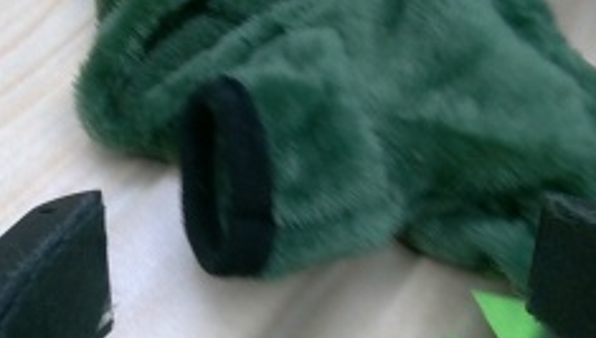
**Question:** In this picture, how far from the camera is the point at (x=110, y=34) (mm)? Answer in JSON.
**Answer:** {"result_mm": 170}

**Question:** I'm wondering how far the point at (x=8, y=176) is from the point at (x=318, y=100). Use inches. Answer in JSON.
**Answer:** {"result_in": 4.1}

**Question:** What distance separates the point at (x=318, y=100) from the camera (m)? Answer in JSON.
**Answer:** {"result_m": 0.143}

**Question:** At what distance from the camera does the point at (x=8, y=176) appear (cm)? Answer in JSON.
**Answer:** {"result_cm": 17.2}

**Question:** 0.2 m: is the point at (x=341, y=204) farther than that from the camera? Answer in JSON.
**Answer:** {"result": false}

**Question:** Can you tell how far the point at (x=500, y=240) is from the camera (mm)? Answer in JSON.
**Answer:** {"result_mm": 158}

